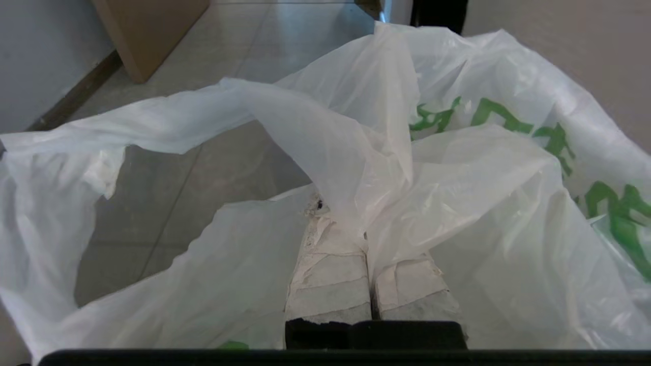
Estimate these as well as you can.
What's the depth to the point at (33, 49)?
45.6 in
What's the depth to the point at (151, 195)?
39.6 in
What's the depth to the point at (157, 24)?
61.0 in
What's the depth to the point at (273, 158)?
43.7 in
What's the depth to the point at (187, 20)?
72.7 in
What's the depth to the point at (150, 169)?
42.7 in
